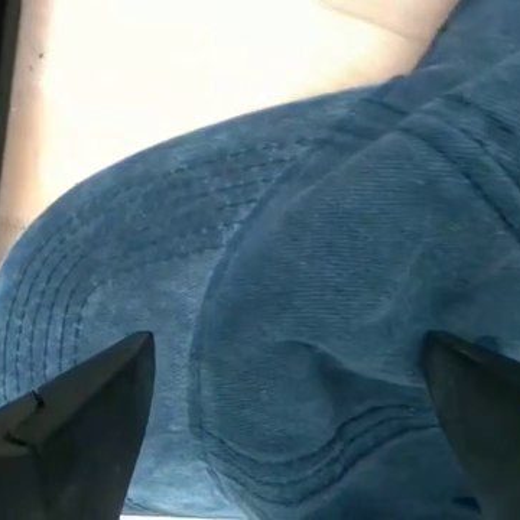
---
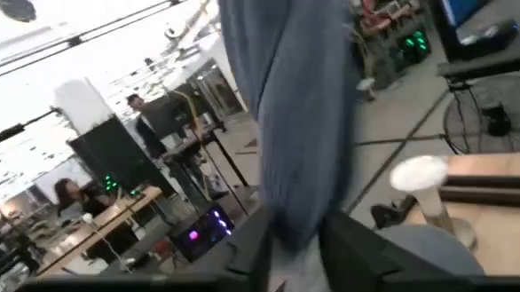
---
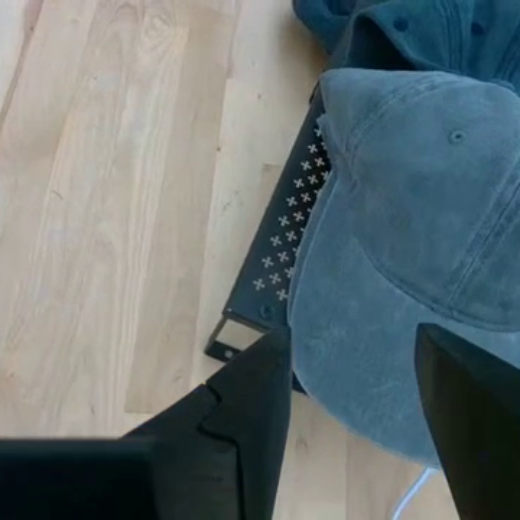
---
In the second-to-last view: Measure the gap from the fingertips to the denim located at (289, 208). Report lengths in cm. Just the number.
1.0
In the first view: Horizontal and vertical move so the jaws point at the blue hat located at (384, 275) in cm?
right: 2.2 / up: 1.7
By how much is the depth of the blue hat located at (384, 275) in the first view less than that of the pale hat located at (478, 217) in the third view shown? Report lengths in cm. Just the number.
11.3
